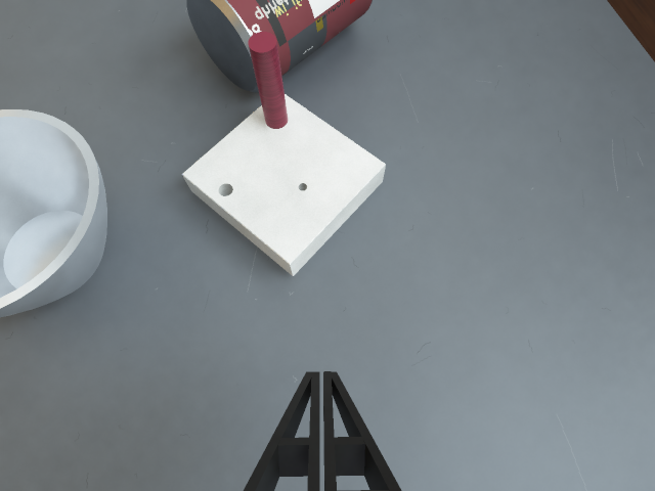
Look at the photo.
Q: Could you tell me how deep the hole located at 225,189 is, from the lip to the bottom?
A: 1.2 centimeters.
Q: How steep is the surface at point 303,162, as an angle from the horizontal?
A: 0°.
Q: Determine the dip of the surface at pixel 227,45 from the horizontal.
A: 90°.
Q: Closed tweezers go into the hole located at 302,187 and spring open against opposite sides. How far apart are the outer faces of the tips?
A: 0.5 centimeters.
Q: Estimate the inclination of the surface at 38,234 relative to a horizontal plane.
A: 0°.
